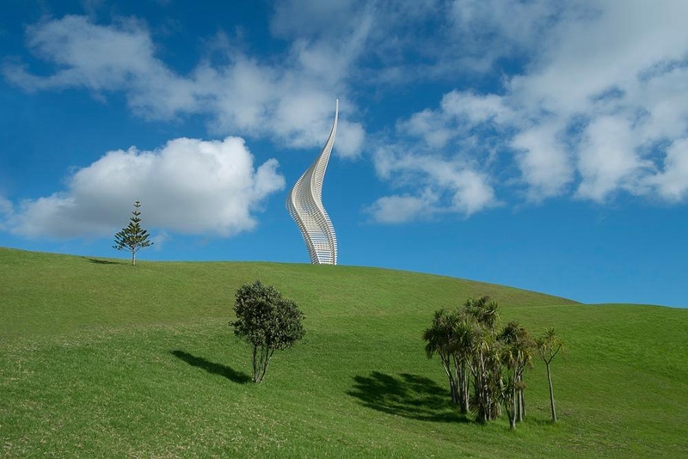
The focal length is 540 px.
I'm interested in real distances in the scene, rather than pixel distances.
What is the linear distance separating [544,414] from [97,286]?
178 ft

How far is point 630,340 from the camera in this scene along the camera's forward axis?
60.2 metres

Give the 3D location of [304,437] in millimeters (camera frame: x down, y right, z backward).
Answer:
(9881, -1862, -25516)

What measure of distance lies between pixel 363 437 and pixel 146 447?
409 inches

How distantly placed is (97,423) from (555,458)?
2311 cm

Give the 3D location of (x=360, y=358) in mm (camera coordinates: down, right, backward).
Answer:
(11642, 1519, -48562)

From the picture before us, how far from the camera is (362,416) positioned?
3462 centimetres

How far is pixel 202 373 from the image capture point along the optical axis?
122 feet

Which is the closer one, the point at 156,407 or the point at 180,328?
the point at 156,407

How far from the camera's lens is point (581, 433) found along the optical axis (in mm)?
35219

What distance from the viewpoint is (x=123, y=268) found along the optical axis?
7950cm

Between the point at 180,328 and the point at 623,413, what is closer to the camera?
the point at 623,413

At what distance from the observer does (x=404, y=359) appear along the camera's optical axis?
49.6 metres

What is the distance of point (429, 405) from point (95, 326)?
31.7 m

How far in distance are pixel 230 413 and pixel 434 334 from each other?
57.2ft

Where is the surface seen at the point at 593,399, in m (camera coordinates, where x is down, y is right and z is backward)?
(14.00, 20.60, -44.22)

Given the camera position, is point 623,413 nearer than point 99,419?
No

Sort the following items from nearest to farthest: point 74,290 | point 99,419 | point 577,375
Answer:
point 99,419 < point 577,375 < point 74,290

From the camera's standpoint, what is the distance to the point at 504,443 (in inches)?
1237

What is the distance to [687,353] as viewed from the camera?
5719cm

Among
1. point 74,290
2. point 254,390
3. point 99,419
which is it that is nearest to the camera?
point 99,419

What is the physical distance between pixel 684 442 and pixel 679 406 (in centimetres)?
1091

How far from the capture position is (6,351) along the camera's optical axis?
115 ft
